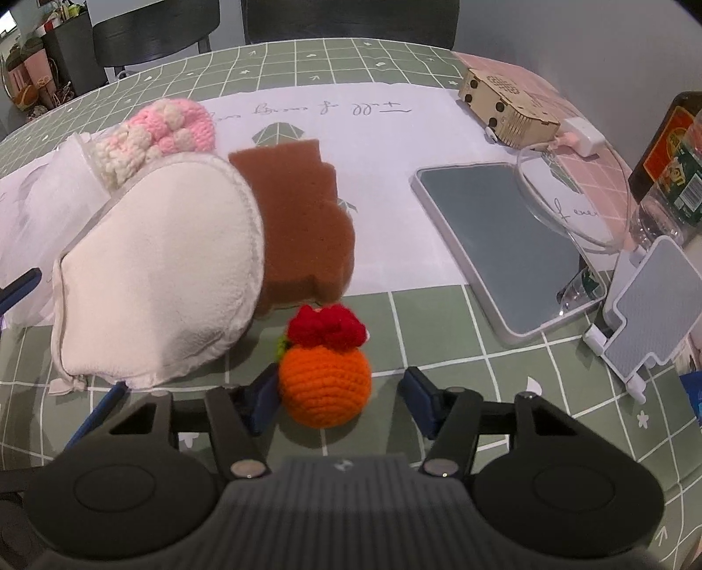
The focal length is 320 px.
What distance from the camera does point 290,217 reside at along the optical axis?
0.17m

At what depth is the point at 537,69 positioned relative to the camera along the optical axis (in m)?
0.46

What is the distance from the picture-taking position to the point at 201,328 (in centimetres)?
15.0

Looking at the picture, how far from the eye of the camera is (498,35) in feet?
1.79

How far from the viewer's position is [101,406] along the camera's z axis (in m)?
0.13

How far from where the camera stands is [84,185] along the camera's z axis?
17.5cm

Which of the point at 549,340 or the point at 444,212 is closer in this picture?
the point at 549,340

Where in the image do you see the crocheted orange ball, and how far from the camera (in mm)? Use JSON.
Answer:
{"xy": [326, 386], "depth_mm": 113}

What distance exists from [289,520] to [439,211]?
20.9 cm

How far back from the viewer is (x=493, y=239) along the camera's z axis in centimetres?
20.9

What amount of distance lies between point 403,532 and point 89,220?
24.8 cm

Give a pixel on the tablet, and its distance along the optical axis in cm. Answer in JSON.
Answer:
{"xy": [504, 245], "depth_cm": 20.7}

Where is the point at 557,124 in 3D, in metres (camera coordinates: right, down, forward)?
(0.222, -0.180, 0.261)

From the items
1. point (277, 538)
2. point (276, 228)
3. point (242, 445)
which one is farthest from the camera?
point (276, 228)

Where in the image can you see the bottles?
(671, 162)

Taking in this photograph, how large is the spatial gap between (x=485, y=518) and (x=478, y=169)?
10.42 inches

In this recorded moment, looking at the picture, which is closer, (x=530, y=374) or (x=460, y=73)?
(x=530, y=374)

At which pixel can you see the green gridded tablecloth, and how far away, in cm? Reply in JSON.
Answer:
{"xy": [438, 333], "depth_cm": 17.9}

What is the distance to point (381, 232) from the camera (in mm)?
214

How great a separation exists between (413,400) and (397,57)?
0.49m

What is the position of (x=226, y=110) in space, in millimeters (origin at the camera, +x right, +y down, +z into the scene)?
(-131, -200, 301)
